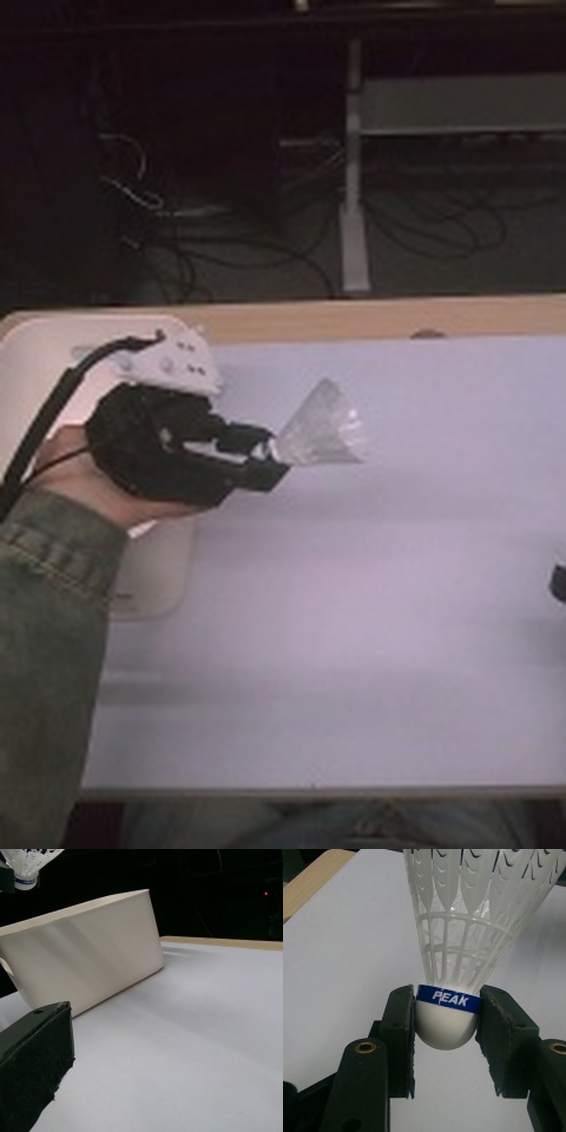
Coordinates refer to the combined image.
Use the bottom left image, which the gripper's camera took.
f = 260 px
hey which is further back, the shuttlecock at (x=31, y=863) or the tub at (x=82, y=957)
The tub.

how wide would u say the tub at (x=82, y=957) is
24.4 centimetres.

